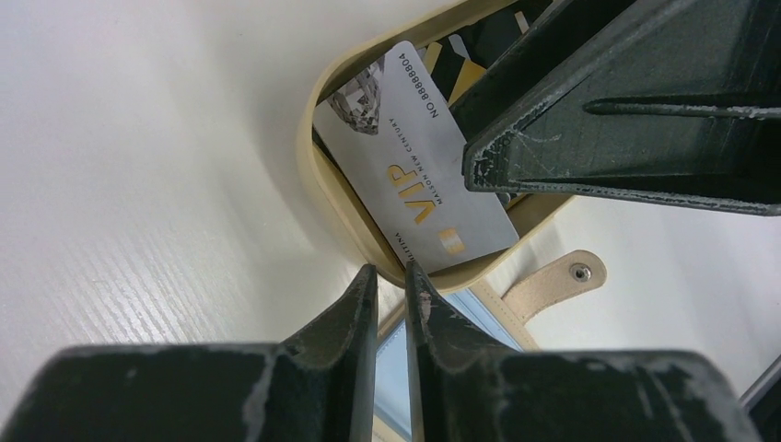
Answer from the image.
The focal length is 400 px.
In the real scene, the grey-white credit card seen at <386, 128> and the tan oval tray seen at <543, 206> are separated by three inches, point to point.
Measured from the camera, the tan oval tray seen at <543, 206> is seven inches away.
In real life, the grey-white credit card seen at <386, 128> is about three inches long.
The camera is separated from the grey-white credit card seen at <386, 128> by six inches.
